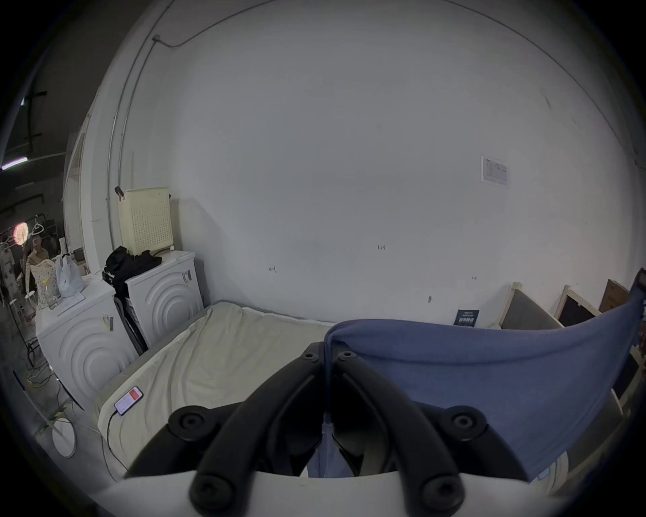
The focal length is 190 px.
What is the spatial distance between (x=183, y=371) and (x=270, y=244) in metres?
0.841

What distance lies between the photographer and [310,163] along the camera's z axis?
3.115 feet

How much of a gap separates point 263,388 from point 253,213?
116.1 centimetres

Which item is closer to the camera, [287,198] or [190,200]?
[287,198]

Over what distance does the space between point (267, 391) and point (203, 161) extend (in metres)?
1.508

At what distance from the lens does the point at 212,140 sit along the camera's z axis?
1.016 metres

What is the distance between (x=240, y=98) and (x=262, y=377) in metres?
1.589

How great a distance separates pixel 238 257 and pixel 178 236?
2.219ft

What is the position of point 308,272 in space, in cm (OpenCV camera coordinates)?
(-9.0, 8.0, 112.8)

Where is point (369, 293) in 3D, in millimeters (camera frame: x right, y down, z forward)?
(271, 198, 1081)

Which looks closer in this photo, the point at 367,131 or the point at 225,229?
the point at 367,131

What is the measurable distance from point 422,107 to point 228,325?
1.614 meters

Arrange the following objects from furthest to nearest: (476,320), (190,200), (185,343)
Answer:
(190,200)
(476,320)
(185,343)

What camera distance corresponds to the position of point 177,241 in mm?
1330

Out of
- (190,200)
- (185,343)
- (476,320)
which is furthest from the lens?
(190,200)

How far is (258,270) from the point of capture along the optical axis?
1203 millimetres

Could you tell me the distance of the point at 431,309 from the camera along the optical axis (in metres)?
1.024

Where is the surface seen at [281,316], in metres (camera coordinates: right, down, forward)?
(-0.250, 0.344, 1.105)

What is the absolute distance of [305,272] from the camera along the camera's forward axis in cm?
113.1

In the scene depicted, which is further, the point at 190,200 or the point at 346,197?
the point at 190,200

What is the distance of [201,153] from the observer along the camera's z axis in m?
1.060

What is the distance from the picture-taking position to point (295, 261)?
3.699ft

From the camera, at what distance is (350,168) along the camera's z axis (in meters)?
0.915
